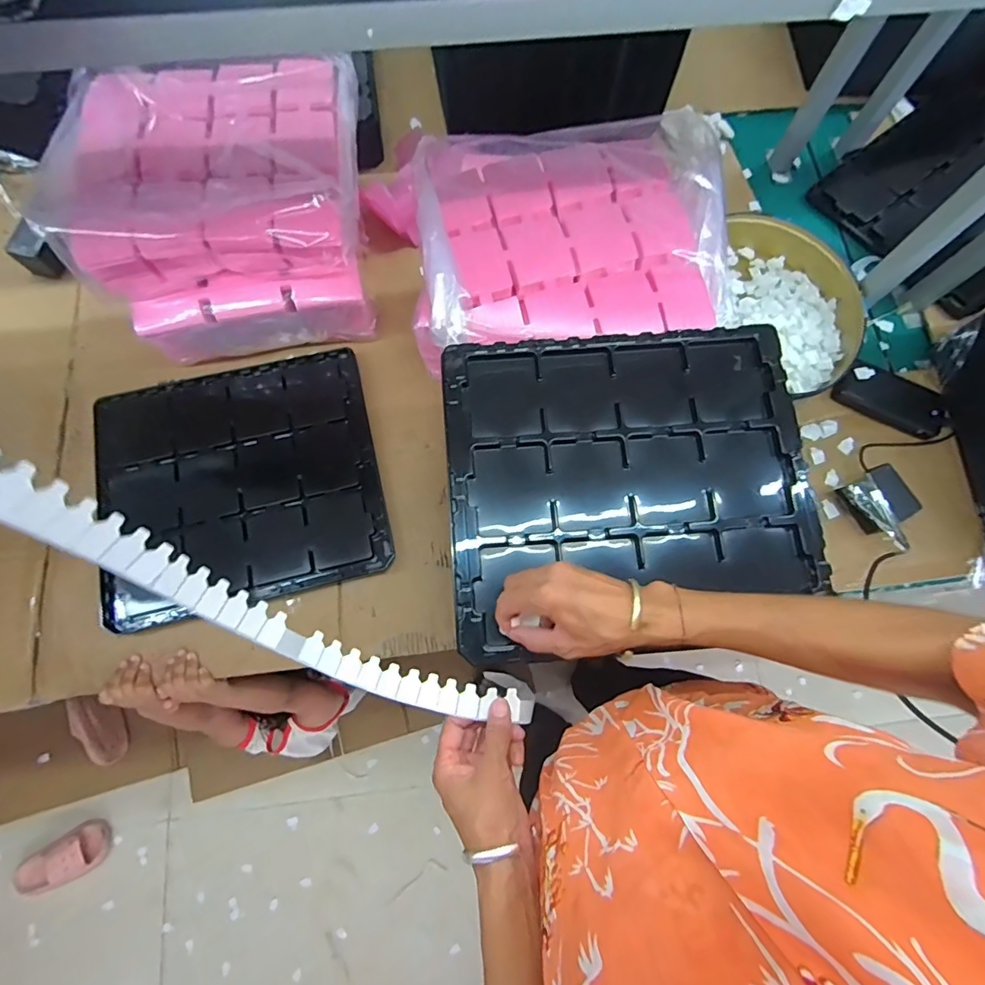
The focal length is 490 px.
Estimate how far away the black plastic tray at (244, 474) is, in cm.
69.2
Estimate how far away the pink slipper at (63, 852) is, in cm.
118.1
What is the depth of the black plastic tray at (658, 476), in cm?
51.4
